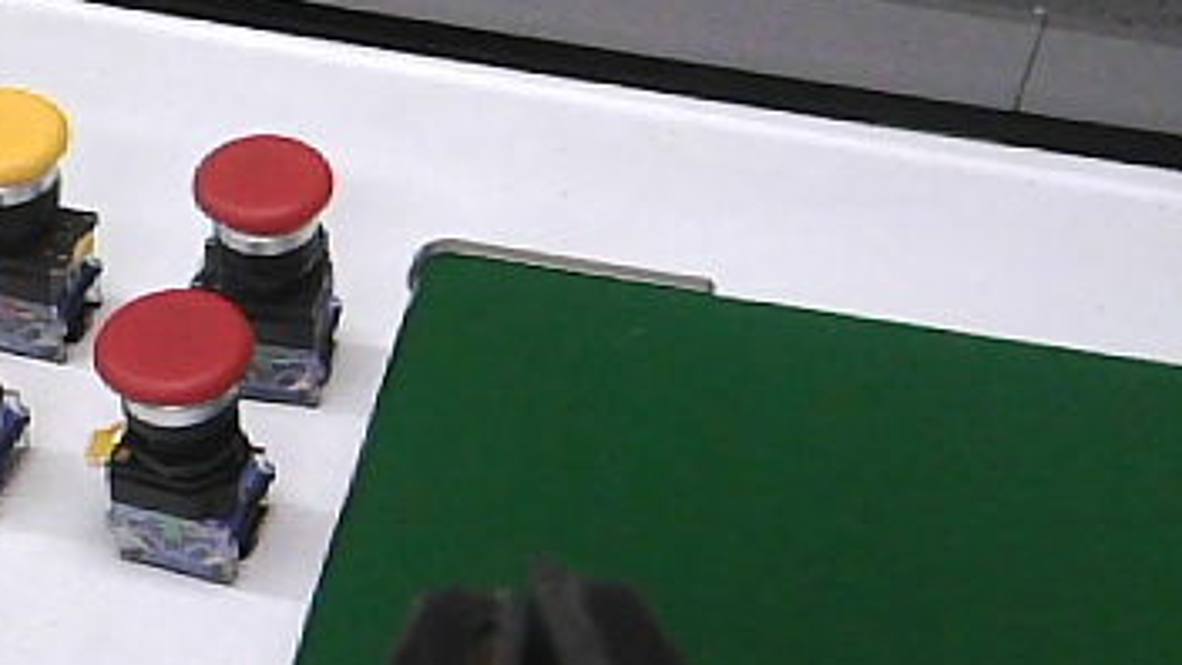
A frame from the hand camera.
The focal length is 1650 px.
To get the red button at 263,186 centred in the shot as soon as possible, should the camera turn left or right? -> left
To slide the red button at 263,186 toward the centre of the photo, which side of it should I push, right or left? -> left
